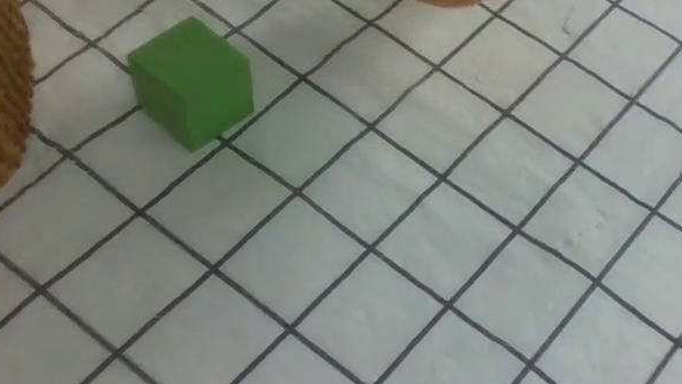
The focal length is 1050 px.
Q: How far back from the lens is the spot at pixel column 41, row 278?
[a] 0.415 metres
[b] 0.845 metres
[c] 3.501 metres
[d] 1.720 metres
A: [a] 0.415 metres
Q: Measure the straight-line distance from the spot at pixel column 566, row 128 to the spot at pixel column 41, row 278.
[a] 0.027 metres
[b] 0.055 metres
[c] 0.113 metres
[d] 0.230 metres
A: [d] 0.230 metres
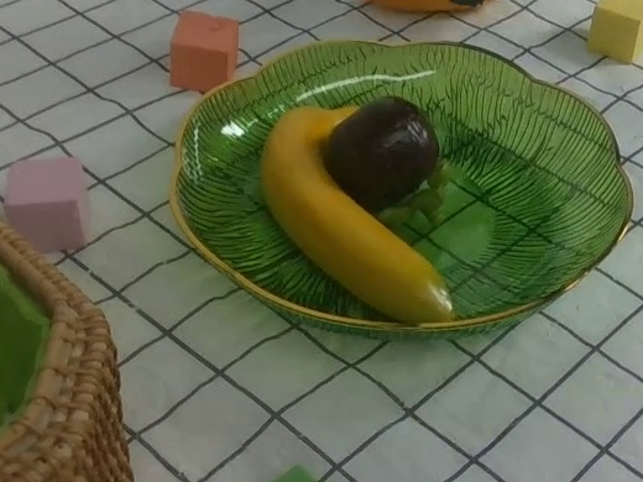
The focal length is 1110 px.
Q: How far back from the lens is the spot at pixel column 355, row 48?
[a] 0.198 metres
[b] 0.702 metres
[c] 0.302 metres
[d] 0.460 metres
A: [b] 0.702 metres
Q: Measure the straight-line distance from the spot at pixel column 181, row 69 to the spot at pixel column 92, row 10.
[a] 0.258 metres
[b] 0.135 metres
A: [b] 0.135 metres
